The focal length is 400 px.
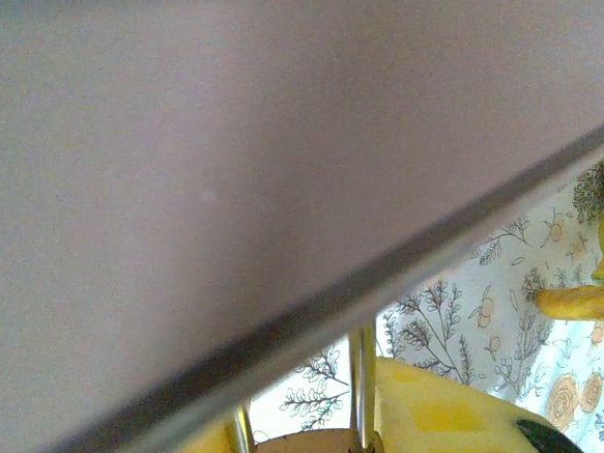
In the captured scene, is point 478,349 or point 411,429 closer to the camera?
point 411,429

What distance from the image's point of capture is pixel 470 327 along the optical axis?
0.565ft

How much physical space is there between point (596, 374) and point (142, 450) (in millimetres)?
292

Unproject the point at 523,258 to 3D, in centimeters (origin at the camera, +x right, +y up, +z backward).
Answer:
(10.6, -1.5, -19.2)

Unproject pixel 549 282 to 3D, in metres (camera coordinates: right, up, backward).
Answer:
(0.129, -0.029, -0.208)

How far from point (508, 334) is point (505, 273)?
1.21 inches

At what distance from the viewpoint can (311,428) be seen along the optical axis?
0.419ft

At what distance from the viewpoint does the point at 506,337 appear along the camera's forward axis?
7.43 inches

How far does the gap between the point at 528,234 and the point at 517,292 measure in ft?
0.093

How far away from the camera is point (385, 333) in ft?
0.470

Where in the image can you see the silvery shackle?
(361, 387)

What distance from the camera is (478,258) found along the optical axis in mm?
171

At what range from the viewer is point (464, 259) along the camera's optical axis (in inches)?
6.50

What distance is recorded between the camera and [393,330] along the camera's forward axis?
0.145 meters

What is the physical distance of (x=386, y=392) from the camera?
0.238 feet

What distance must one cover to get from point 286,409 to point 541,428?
0.078 meters

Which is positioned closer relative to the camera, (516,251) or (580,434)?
(516,251)

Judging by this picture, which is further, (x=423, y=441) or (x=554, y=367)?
(x=554, y=367)
